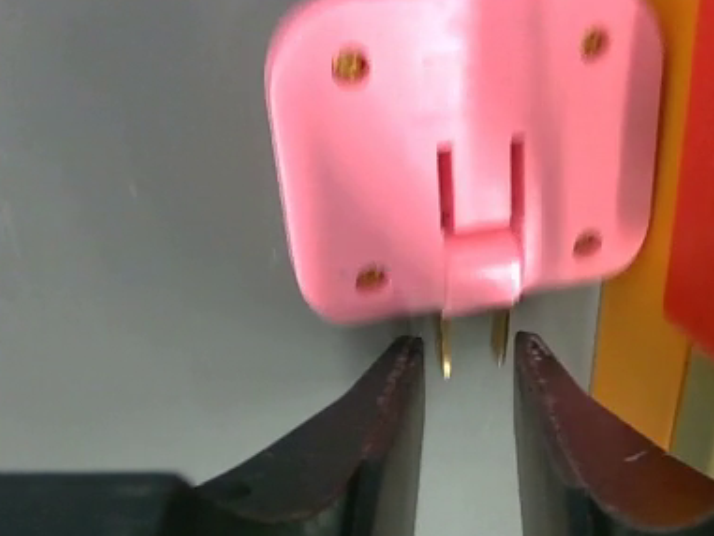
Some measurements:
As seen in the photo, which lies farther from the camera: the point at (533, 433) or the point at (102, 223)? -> the point at (102, 223)
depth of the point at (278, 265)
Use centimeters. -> 13.5cm
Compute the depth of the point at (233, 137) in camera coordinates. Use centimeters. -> 12.4cm
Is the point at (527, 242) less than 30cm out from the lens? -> yep
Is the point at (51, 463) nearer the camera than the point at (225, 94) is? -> nope
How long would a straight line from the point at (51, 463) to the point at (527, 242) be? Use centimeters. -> 9.8cm
